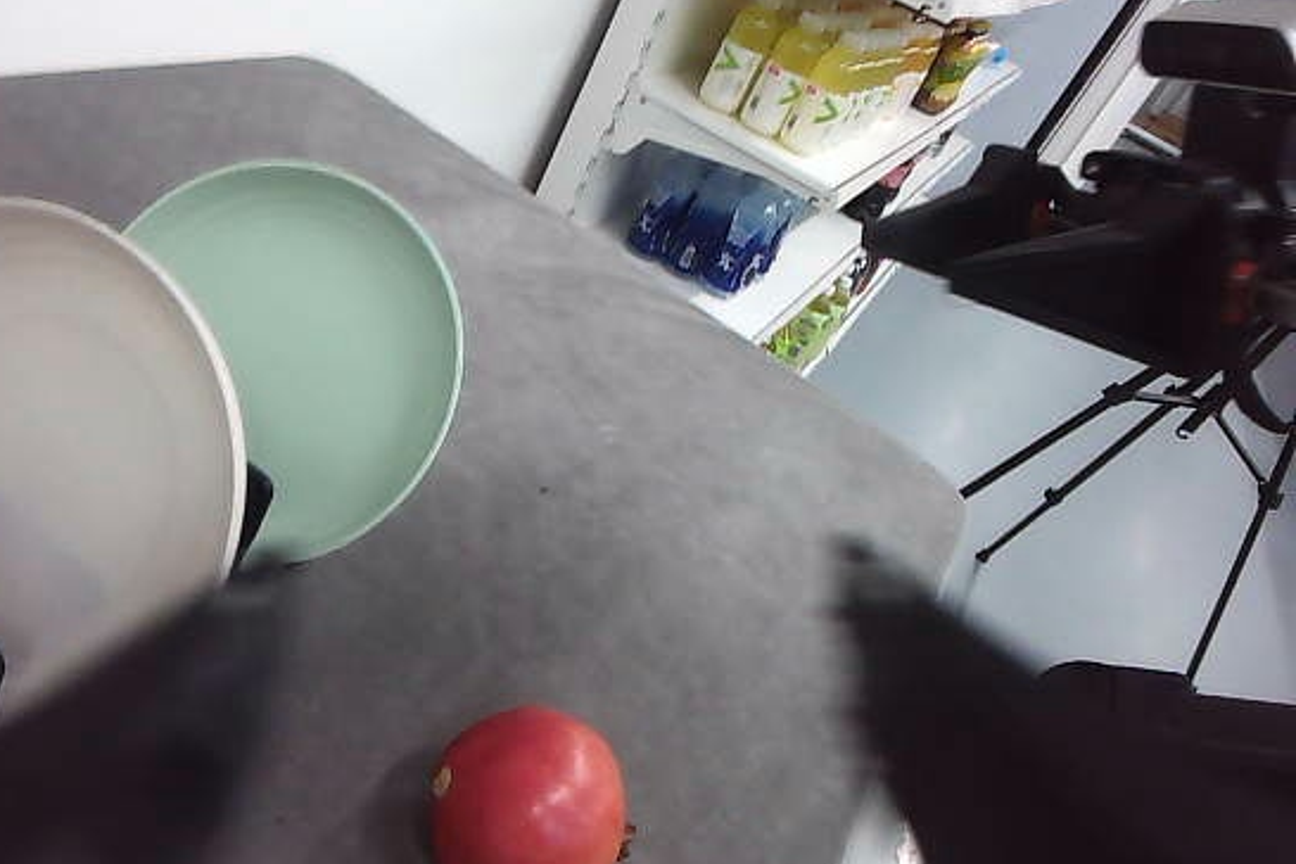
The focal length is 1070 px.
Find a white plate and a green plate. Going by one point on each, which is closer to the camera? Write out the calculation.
White plate: pixel (10, 397), depth: about 42.5 cm
Green plate: pixel (324, 290), depth: about 56.3 cm
Comparison: 42.5 < 56.3
Closer: white plate
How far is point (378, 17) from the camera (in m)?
1.213
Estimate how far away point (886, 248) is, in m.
0.407
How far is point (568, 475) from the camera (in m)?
0.725
